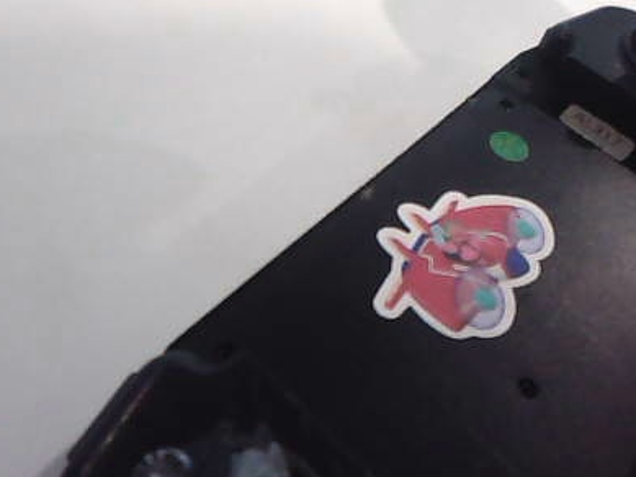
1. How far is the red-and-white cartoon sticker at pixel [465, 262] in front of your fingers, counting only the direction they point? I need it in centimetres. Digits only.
6.9
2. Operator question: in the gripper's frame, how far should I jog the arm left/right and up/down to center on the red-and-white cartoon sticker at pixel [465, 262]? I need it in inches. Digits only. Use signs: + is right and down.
[1.7, 0.9]
